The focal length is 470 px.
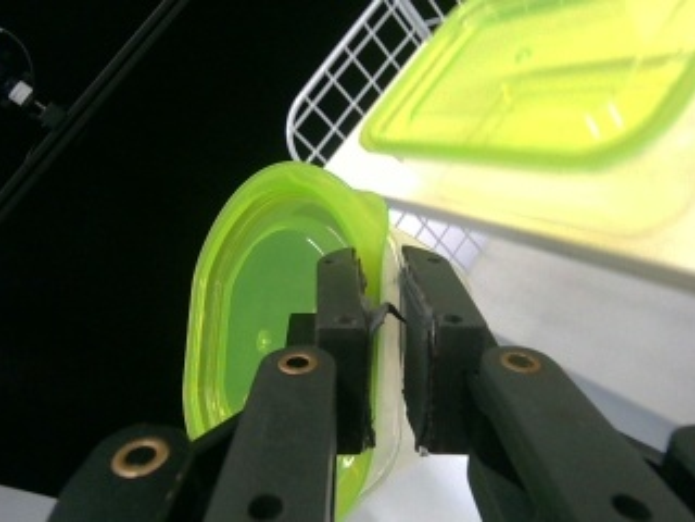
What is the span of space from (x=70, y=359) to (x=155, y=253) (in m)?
0.323

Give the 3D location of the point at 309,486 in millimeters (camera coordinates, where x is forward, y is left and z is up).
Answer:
(53, 4, -25)

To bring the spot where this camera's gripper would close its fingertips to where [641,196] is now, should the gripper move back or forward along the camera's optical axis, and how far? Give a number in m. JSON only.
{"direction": "forward", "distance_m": 0.055}

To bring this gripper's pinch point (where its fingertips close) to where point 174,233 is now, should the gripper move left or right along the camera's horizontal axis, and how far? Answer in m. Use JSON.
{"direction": "left", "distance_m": 0.433}

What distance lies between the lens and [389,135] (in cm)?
23.0

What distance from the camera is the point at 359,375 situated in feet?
0.273

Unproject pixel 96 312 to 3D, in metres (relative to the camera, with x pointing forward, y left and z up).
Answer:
(1.114, 0.601, -0.122)

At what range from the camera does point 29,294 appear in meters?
1.033

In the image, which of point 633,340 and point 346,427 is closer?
point 346,427

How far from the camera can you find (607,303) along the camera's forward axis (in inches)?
14.06

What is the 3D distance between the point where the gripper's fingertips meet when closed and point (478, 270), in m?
0.370

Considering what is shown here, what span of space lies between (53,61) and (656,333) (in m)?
1.141

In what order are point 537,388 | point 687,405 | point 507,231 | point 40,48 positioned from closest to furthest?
point 537,388 → point 507,231 → point 687,405 → point 40,48

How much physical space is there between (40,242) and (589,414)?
1190 mm

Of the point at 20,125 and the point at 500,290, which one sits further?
the point at 20,125

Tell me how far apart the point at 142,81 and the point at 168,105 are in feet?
0.235

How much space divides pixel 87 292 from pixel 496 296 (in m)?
0.999

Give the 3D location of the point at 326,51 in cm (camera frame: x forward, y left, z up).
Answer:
(121.7, 5.4, 54.3)

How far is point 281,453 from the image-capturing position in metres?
0.058

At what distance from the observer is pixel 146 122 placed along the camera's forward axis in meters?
1.059

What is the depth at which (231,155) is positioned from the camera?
117.0 cm

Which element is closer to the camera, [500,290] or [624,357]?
[624,357]

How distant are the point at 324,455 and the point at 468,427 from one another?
3.3 centimetres

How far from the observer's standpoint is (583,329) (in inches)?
14.12

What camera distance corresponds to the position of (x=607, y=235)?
0.555 ft

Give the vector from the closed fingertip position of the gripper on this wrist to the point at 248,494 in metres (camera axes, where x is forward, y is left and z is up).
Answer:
(-0.061, 0.017, -0.019)

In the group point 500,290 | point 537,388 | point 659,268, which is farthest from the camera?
point 500,290
